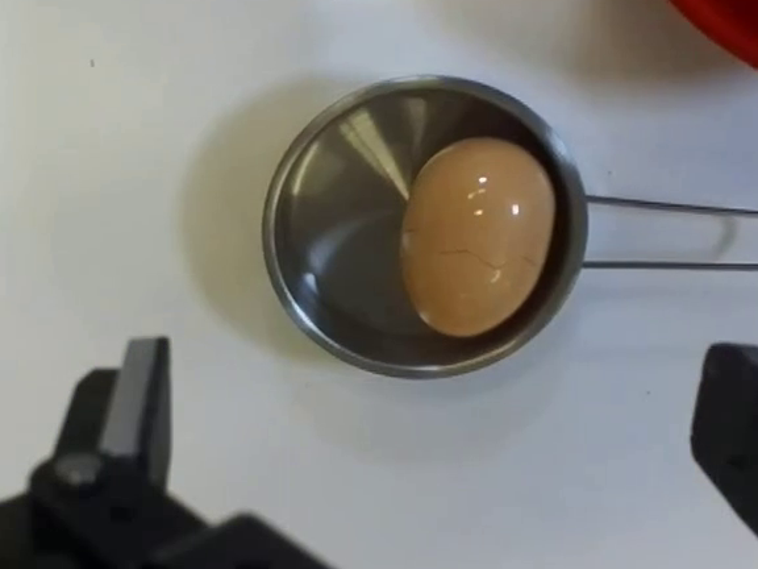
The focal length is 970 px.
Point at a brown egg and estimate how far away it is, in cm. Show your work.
Position in the image: (484, 196)
Edge pixels: (457, 336), (494, 138)
Size in the image = sqrt((494 - 457)^2 + (336 - 138)^2) = 201 px
Actual size ≈ 6.0 cm
Depth = focal length * actual size / size in the image = 970 * 6.0 / 201 = 29.0 cm
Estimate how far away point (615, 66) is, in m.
0.299
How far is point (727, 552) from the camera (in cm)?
34.9
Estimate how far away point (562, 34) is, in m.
0.298
